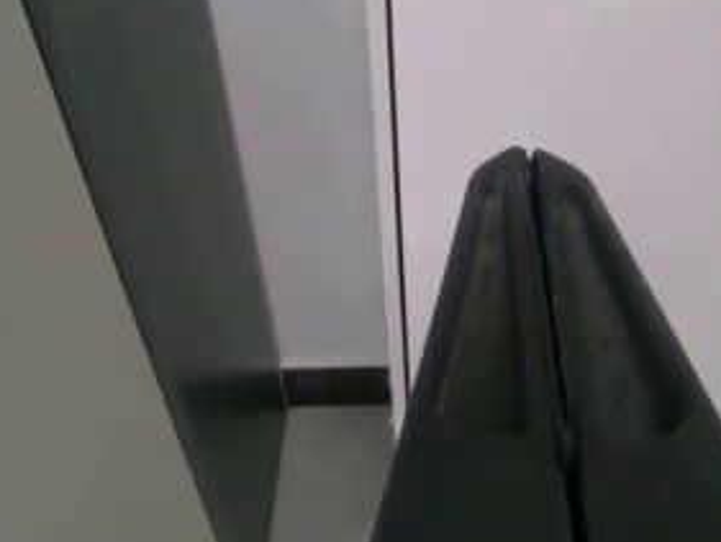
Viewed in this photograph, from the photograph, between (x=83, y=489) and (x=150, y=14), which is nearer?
(x=150, y=14)

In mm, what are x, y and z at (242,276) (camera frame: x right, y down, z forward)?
(-129, 4, 946)

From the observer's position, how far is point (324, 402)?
3.987ft

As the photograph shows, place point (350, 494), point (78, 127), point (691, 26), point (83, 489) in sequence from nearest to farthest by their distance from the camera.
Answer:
point (691, 26) < point (78, 127) < point (83, 489) < point (350, 494)

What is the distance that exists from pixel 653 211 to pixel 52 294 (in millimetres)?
424

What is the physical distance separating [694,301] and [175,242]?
41.0 centimetres

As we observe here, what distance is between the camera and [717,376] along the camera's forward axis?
2.202 ft

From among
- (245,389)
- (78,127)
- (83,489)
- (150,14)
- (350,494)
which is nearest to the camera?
(78,127)

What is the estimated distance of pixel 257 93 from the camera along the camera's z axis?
866mm

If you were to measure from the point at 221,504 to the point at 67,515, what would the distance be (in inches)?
5.61

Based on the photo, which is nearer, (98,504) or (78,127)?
(78,127)

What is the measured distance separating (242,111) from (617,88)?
48.9 centimetres

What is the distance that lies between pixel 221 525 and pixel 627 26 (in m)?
0.635

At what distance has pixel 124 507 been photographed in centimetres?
83.9

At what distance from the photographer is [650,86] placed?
1.570 feet

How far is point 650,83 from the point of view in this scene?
0.477 meters

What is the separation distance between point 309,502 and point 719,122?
0.791 metres

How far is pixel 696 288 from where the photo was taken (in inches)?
23.66

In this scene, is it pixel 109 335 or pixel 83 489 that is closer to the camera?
pixel 109 335

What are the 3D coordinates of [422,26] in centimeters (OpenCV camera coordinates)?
(3.3, -13.5, 45.8)

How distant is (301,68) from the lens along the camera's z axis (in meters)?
0.842

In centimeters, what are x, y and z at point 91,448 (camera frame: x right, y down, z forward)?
(-23.1, 15.1, 76.8)

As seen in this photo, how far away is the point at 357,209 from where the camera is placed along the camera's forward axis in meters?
0.966
